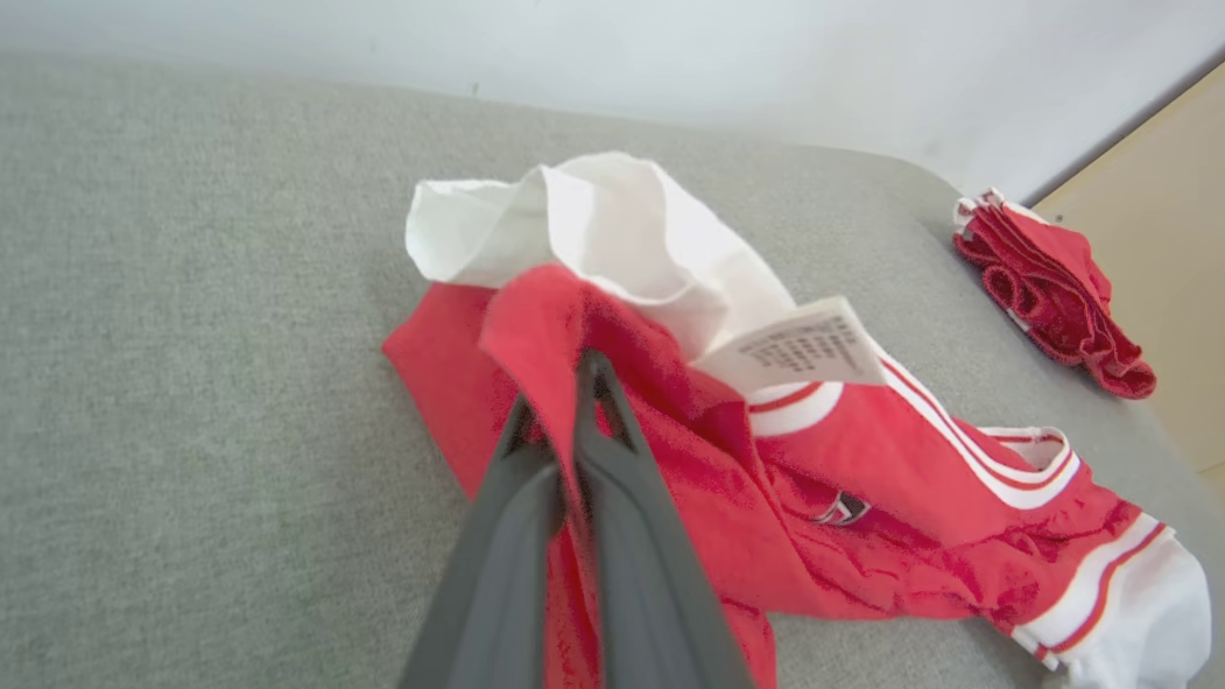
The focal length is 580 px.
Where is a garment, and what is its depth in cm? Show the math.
Location: (1046, 282)
Edge pixels: (973, 200), (1153, 389)
Size in pixels = √((1153 - 973)² + (389 - 200)²) = 261 px
Physical size ≈ 17.7 cm
Distance = focal length × physical size / size in pixels = 580 × 17.7 / 261 = 39.3 cm
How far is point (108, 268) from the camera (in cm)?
16.4
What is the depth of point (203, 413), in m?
0.148
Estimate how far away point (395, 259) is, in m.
0.206
